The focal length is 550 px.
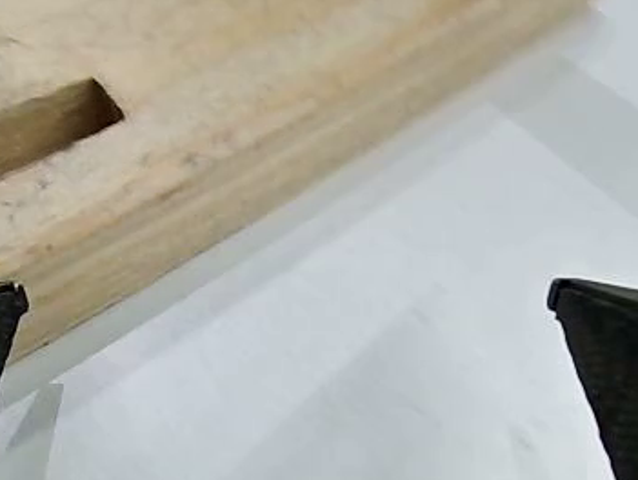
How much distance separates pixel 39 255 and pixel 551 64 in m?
0.17

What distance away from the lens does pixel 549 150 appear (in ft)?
0.55

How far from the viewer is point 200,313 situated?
127mm

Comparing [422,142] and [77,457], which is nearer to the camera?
[77,457]

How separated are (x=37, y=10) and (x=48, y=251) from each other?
2.89 inches

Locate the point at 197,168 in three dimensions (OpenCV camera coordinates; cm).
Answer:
(-2.6, -1.5, 11.8)

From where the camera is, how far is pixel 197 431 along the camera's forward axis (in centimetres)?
11.4

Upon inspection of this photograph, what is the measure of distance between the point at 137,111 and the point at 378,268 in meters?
0.07

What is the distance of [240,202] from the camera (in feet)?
0.44

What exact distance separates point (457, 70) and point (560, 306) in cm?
9.4

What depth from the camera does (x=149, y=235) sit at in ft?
0.40

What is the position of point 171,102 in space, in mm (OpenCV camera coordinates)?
(-34, -32, 128)

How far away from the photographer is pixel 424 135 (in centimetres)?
16.5

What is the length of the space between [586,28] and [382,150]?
0.10 m

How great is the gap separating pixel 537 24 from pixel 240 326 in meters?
0.14

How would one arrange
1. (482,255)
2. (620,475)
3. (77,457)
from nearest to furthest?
(620,475), (77,457), (482,255)

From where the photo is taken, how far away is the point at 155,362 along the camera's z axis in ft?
0.39

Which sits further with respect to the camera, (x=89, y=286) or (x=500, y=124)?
(x=500, y=124)

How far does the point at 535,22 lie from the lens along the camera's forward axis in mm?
185

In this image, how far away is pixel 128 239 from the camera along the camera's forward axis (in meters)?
0.12

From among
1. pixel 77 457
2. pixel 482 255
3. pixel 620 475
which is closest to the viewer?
pixel 620 475

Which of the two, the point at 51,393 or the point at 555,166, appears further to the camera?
the point at 555,166

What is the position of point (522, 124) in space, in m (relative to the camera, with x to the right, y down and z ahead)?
(0.061, -0.035, 0.172)
